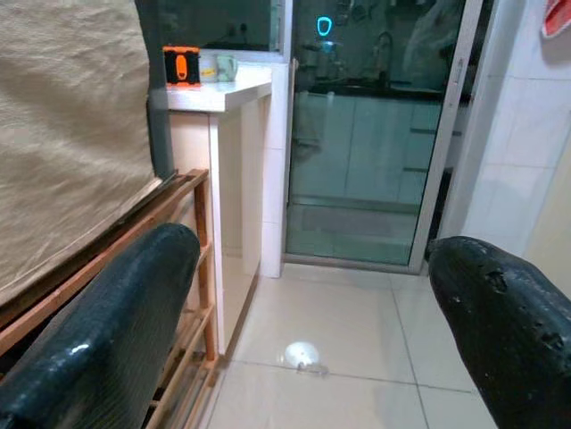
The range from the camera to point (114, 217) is four hundred sixty-nine millimetres.
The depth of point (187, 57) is eight hundred twenty-six millimetres.
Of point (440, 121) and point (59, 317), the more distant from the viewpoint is point (440, 121).
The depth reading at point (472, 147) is one thousand two hundred fourteen millimetres.
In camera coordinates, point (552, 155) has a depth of one thousand one hundred eighteen millimetres.
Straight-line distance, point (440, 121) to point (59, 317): one thousand three hundred ninety millimetres.
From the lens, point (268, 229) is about one thousand three hundred thirty-nine millimetres away.
